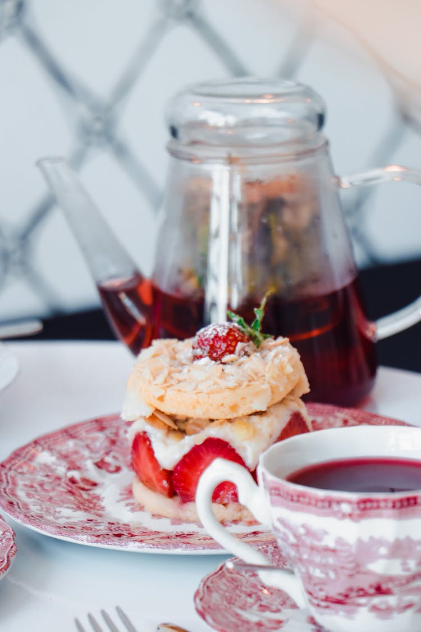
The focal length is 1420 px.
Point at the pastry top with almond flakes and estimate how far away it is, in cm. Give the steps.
Location: (213, 380)
Endpoints: (127, 387), (303, 372)
Size in pixels = sqrt((303 - 127)^2 + (387 - 372)^2) = 177 px
Real size ≈ 7.5 cm
Depth = focal length * real size / size in pixels = 1420 * 7.5 / 177 = 60.2 cm
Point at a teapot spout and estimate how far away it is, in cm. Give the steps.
Location: (103, 258)
Endpoints: (54, 157), (146, 345)
Size in pixels = sqrt((146 - 54)^2 + (345 - 157)^2) = 209 px
Real size ≈ 11.1 cm
Depth = focal length * real size / size in pixels = 1420 * 11.1 / 209 = 75.4 cm
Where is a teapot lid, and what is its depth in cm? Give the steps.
Location: (245, 112)
Endpoints: (167, 115), (324, 111)
Size in pixels = sqrt((324 - 167)^2 + (115 - 111)^2) = 157 px
Real size ≈ 7.7 cm
Depth = focal length * real size / size in pixels = 1420 * 7.7 / 157 = 69.6 cm
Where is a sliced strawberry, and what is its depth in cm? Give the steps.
Location: (199, 465)
Endpoints: (177, 492), (233, 448)
Size in pixels = sqrt((233 - 177)^2 + (492 - 448)^2) = 71 px
Real size ≈ 3.0 cm
Depth = focal length * real size / size in pixels = 1420 * 3.0 / 71 = 60.0 cm
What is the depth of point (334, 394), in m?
0.71
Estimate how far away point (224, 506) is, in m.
0.59
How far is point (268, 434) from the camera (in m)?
0.60
